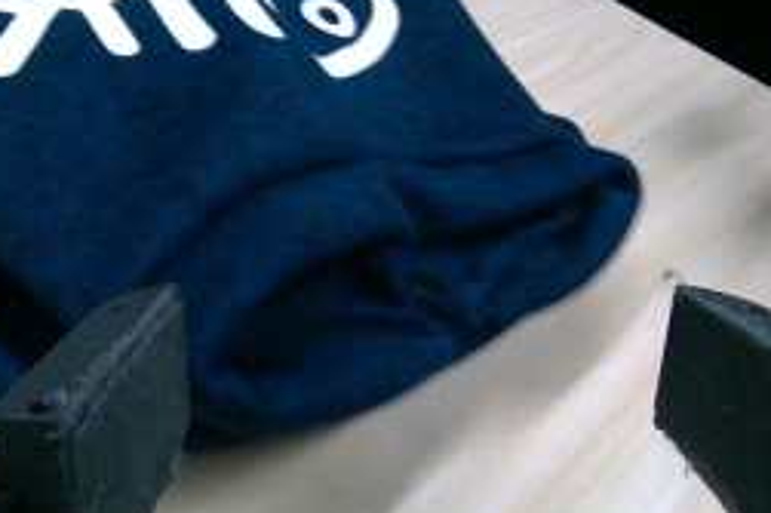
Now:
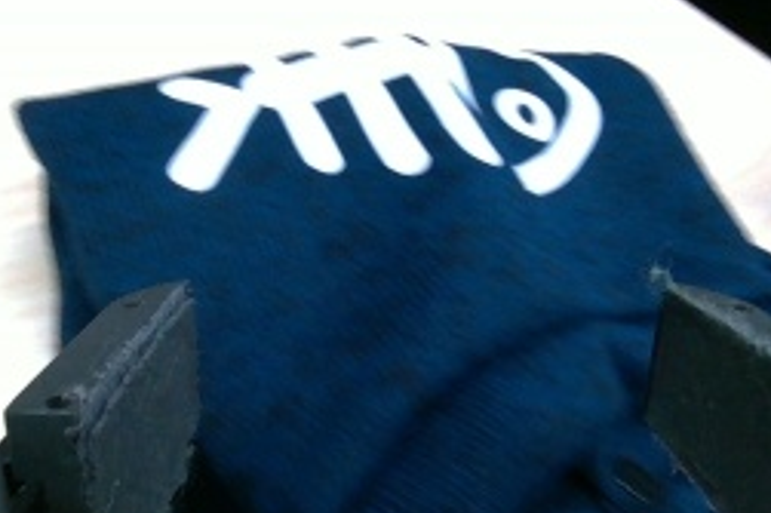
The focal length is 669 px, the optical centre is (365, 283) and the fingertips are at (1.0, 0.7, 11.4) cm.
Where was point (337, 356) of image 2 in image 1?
[131, 185]
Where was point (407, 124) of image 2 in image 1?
[196, 11]
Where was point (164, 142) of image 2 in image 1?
out of view
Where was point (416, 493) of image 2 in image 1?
[195, 266]
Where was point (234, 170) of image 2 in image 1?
[36, 59]
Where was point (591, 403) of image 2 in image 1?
[364, 207]
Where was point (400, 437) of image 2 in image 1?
[184, 234]
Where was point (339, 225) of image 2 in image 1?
[137, 95]
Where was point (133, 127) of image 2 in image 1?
out of view
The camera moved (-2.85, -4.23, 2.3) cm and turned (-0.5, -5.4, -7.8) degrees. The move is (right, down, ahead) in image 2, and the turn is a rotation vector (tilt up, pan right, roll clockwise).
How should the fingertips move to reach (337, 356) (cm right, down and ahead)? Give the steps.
Match in image 1: (131, 185)
Lens distortion: small
Corrected for the turn = (131, 185) rotated by (0.5, 5.4, 7.8) degrees = (215, 156)
Parallax in y = 156 - 356 = -200 px
Pixels from centre = 156 - 283 = -127 px
Depth = (focal length × move down - pixels from centre × move ahead) / parallax = (669 × (-4.23) - (-127) × 2.3) / (-200) = (-2829.87 - (-292.1)) / (-200) = -2537.77 / (-200) = 12.7 cm
Right of the camera = (x - centre x) × depth / focal length = (337 - 365) × 12.7 / 669 = -0.5 cm
Down from the camera = (y - centre y) × depth / focal length = (356 - 283) × 12.7 / 669 = 1.4 cm
From the fingertips = (right, down, depth) - fingertips = (-0.5, 1.4, 12.7) - (1.0, 0.7, 11.4) = (-1.5, 0.7, 1.3) cm
If I closed now, would that point be between the fingertips? maybe
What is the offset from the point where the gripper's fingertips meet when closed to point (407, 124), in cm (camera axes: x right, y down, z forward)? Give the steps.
Match in image 1: (196, 11)
Lens distortion: small
Corrected for the turn = (196, 11) rotated by (0.5, 5.4, 7.8) degrees = (299, -7)
Parallax in y = -7 - 124 = -131 px
Pixels from centre = -7 - 283 = -290 px
Depth = (focal length × move down - pixels from centre × move ahead) / parallax = (669 × (-4.23) - (-290) × 2.3) / (-131) = (-2829.87 - (-667)) / (-131) = -2162.87 / (-131) = 16.5 cm
Right of the camera = (x - centre x) × depth / focal length = (407 - 365) × 16.5 / 669 = 1.0 cm
Down from the camera = (y - centre y) × depth / focal length = (124 - 283) × 16.5 / 669 = -3.9 cm
From the fingertips = (right, down, depth) - fingertips = (1.0, -3.9, 16.5) - (1.0, 0.7, 11.4) = (0.0, -4.6, 5.1) cm
If I closed now, would that point be between the fingertips? no
